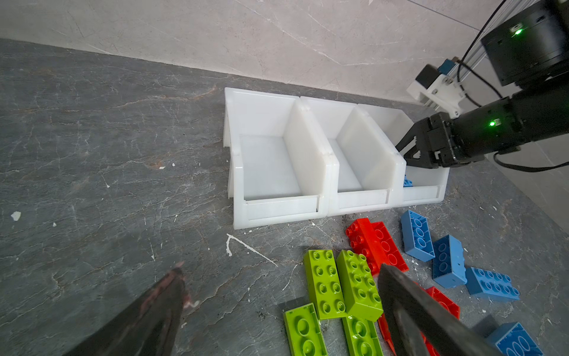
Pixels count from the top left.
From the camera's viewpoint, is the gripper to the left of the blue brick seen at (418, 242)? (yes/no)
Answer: yes
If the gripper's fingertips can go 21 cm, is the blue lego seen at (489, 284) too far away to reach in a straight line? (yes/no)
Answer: yes
